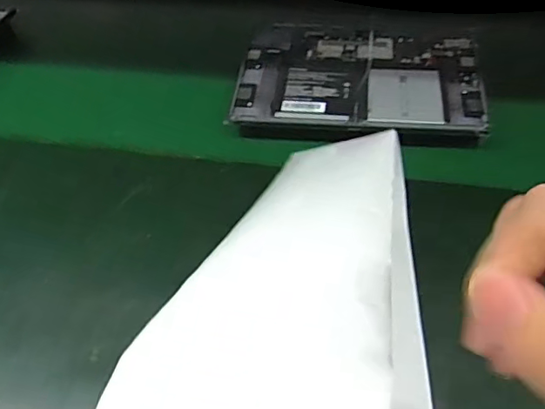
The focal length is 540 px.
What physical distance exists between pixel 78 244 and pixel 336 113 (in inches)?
10.90

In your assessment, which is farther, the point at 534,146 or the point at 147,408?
the point at 534,146

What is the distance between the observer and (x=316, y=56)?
1.991 ft

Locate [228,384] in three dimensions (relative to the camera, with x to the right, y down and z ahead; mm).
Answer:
(-15, 63, 191)

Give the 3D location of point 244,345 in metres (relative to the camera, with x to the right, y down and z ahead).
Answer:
(-0.011, 0.054, 0.208)

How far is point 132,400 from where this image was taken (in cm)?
17.2

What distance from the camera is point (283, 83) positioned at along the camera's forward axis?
581 mm

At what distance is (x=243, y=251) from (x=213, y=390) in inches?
3.56

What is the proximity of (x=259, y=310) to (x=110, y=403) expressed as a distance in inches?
3.04

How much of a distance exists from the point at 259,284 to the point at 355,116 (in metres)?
0.329

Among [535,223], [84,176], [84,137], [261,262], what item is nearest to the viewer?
[535,223]

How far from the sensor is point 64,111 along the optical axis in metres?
0.675

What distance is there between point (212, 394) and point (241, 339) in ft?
0.092

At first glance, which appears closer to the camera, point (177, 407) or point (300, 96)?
point (177, 407)

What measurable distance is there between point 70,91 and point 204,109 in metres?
0.165

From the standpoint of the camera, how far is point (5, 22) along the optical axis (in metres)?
0.710

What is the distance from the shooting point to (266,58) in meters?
0.610

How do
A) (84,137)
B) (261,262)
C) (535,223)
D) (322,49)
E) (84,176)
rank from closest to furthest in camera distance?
1. (535,223)
2. (261,262)
3. (84,176)
4. (322,49)
5. (84,137)

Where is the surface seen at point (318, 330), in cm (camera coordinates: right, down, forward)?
(1.9, 5.2, 22.5)

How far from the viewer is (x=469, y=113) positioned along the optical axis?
1.731 feet

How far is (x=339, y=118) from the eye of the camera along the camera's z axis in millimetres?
540

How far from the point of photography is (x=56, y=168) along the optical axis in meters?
0.530
